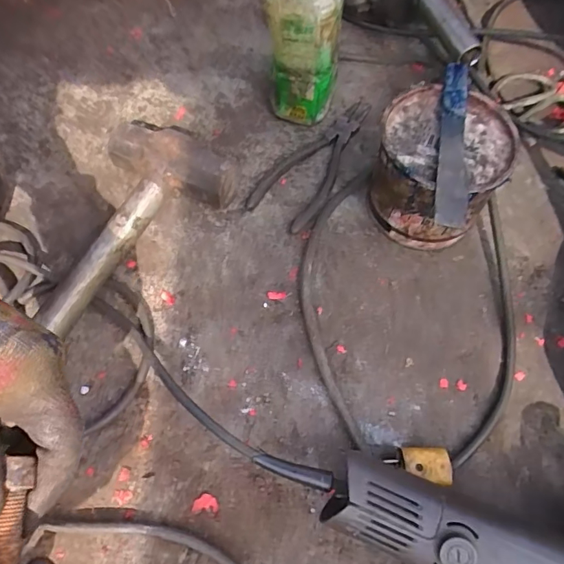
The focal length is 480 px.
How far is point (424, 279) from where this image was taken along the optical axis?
0.48 metres

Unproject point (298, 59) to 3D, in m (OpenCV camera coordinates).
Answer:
(0.016, -0.221, 0.475)

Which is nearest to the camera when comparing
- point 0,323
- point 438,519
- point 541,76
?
point 0,323

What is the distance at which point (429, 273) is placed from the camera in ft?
1.58

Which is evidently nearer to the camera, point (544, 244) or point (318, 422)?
point (318, 422)

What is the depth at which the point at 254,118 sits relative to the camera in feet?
1.89

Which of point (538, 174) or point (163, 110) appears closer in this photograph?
point (538, 174)

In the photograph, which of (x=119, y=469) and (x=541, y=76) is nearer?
(x=119, y=469)

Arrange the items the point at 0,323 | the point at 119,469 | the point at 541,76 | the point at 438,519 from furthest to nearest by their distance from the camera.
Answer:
the point at 541,76
the point at 119,469
the point at 438,519
the point at 0,323

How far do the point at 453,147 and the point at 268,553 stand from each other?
0.37 m

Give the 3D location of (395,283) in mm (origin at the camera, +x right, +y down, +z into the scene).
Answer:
(113, 2, 475)

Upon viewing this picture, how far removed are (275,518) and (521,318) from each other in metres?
0.29

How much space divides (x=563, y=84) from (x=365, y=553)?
55.7 centimetres

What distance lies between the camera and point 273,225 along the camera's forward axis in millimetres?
505

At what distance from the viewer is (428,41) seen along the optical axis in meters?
0.61

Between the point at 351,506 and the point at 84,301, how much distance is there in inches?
11.48

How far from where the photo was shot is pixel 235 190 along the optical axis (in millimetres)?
511

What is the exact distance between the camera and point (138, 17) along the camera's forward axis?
651mm

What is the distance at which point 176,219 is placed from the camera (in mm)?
508

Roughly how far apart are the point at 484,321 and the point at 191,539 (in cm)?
31.9

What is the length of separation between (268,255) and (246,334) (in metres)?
0.09

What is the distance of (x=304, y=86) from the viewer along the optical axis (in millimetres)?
508

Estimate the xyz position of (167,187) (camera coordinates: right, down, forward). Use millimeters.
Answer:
(-119, -98, 499)
